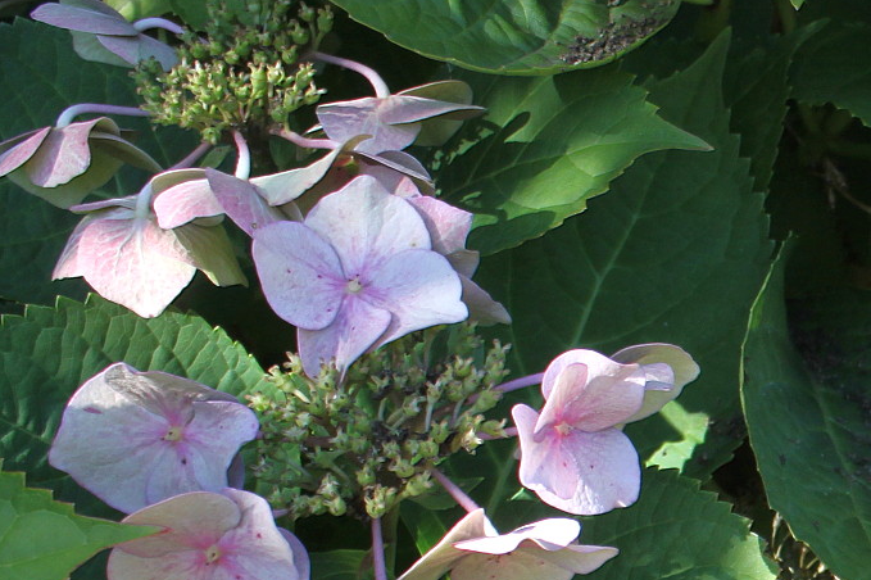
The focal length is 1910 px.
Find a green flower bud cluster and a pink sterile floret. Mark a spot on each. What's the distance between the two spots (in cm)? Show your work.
Green flower bud cluster: at (373, 425), depth ~ 32.2 cm
Pink sterile floret: at (503, 565), depth ~ 30.8 cm
Gap in the image plane ~ 3.0 cm
Depth gap = 32.2 - 30.8 = 1.4 cm
Straight-line distance = sqrt(gap in the image plane**2 + depth gap**2) = sqrt(3.0**2 + 1.4**2) = 3.3 cm
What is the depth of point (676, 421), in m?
0.40
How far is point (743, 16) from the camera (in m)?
0.46
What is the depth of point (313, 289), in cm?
32.1
